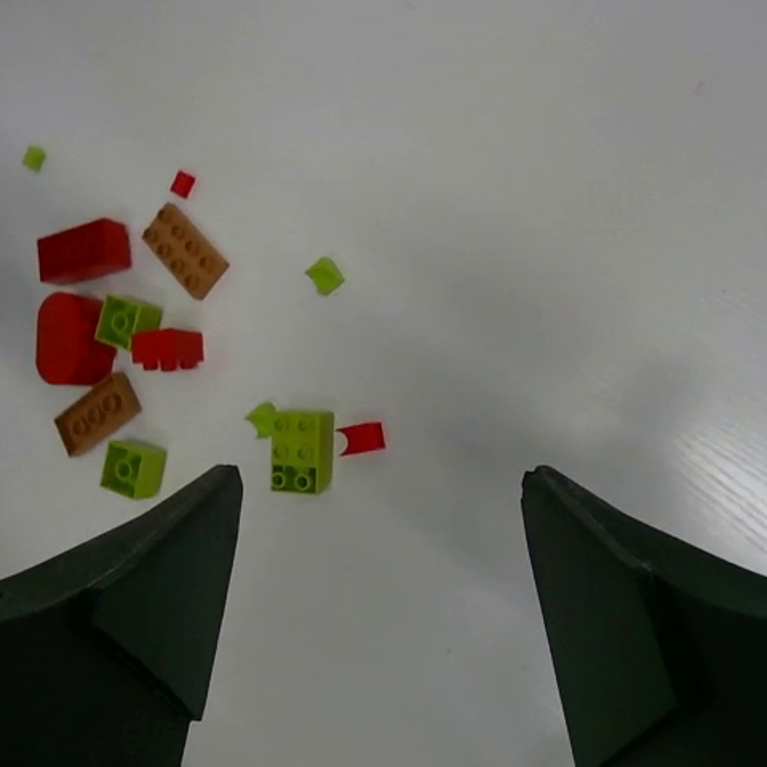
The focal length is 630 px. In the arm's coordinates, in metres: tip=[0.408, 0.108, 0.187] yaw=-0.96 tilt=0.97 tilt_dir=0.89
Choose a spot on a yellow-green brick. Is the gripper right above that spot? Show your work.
Yellow-green brick: at (301, 449)
Going straight down, the gripper lands at: (522, 454)
Offset right in the image: about -0.122 m
Offset up in the image: about 0.002 m
Image right, in the arm's axes = (cos(yaw), sin(yaw)) = (cos(-0.96), sin(-0.96)) = (0.574, -0.819)
Image up, in the arm's axes = (-sin(yaw), cos(yaw)) = (0.819, 0.574)
Move = offset right * image right + offset up * image up = -0.122 * (0.574, -0.819) + 0.002 * (0.819, 0.574) = (-0.068, 0.101) m
New position = tip + move = (0.408, 0.108) + (-0.068, 0.101) = (0.340, 0.209) m
Distance to move = sqrt((-0.068)^2 + 0.101^2) = 0.122 m
Lined up (within 0.02 m)? 0.122 >= 0.02, so no
